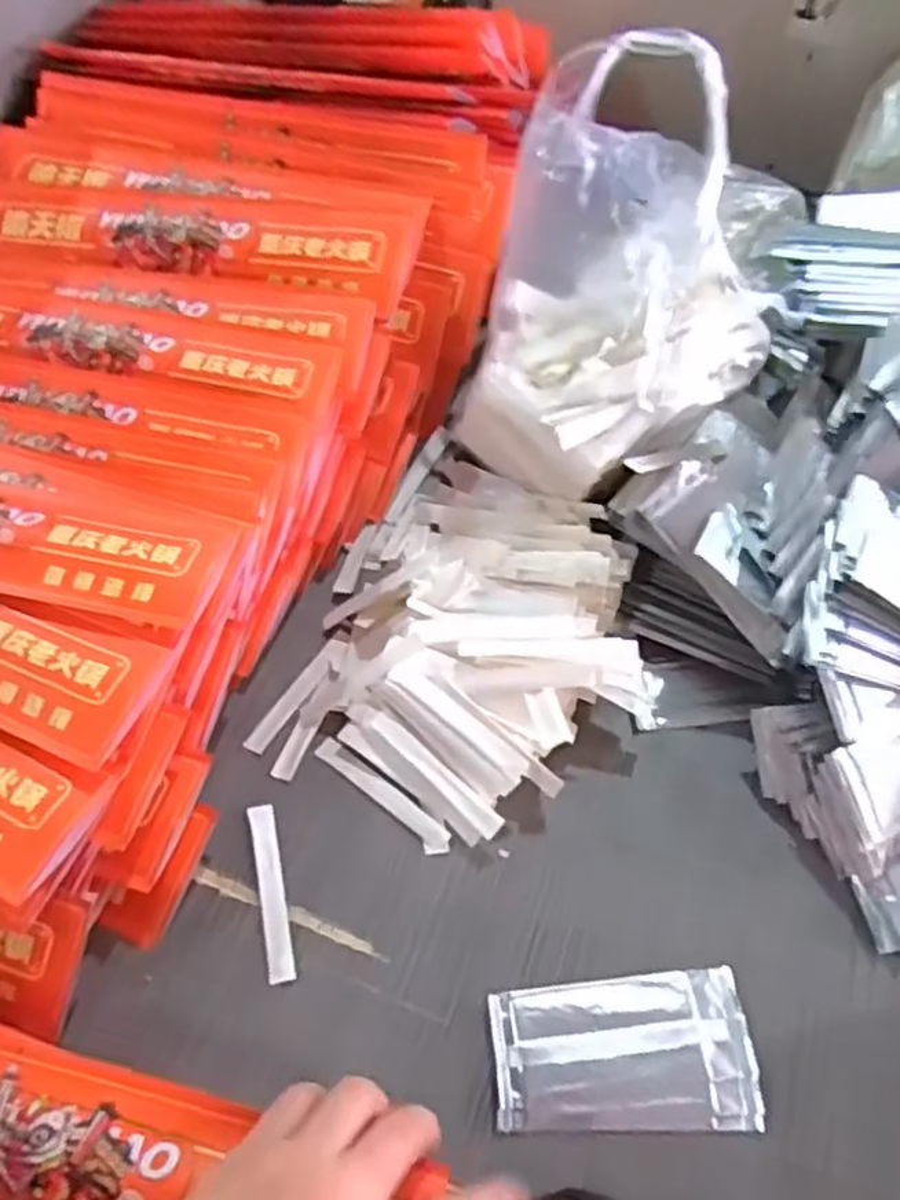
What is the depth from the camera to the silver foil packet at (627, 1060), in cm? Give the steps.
Opposite edges: (494, 1068), (753, 1050)
True size parallel to the image plane ≈ 12.5 cm
Apparent size = √((753 − 494)² + (1068 − 1050)²) = 260 px
Focal length ≈ 820 px
Depth = focal length × true size ÷ apparent size = 820 × 12.5 ÷ 260 = 39.4 cm
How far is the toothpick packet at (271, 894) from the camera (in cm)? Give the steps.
Opposite edges: (259, 806), (283, 984)
True size parallel to the image plane ≈ 9.5 cm
Apparent size = √((283 − 259)² + (984 − 806)²) = 180 px
Depth = focal length × true size ÷ apparent size = 820 × 9.5 ÷ 180 = 43.3 cm
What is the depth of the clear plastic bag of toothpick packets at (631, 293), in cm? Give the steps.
Opposite edges: (686, 30), (576, 499)
True size parallel to the image plane ≈ 26.9 cm
Apparent size = √((686 − 576)² + (499 − 30)²) = 482 px
Depth = focal length × true size ÷ apparent size = 820 × 26.9 ÷ 482 = 45.8 cm
